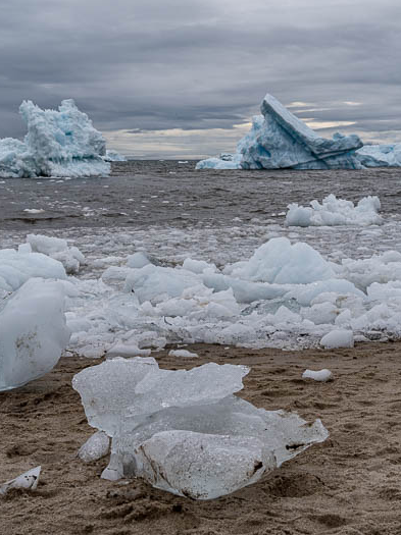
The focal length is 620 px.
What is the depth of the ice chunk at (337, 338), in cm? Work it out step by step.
Endpoints: (319, 343), (354, 340)
Actual size ~ 24.0 cm
Size in the image = sqrt((354 - 319)**2 + (343 - 340)**2) = 35 px
Distance = focal length * actual size / size in the image = 620 * 24.0 / 35 = 425.1 cm
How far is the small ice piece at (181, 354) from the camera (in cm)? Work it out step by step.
Endpoints: (168, 353), (197, 354)
Actual size ~ 19.9 cm
Size in the image = sqrt((197 - 168)**2 + (354 - 353)**2) = 29 px
Distance = focal length * actual size / size in the image = 620 * 19.9 / 29 = 425.4 cm
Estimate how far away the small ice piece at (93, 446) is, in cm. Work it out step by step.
Endpoints: (108, 435), (83, 461)
Actual size ~ 14.2 cm
Size in the image = sqrt((108 - 83)**2 + (461 - 435)**2) = 36 px
Distance = focal length * actual size / size in the image = 620 * 14.2 / 36 = 244.6 cm
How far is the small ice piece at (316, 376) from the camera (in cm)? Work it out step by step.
Endpoints: (301, 376), (332, 375)
Actual size ~ 17.2 cm
Size in the image = sqrt((332 - 301)**2 + (376 - 375)**2) = 31 px
Distance = focal length * actual size / size in the image = 620 * 17.2 / 31 = 344.0 cm
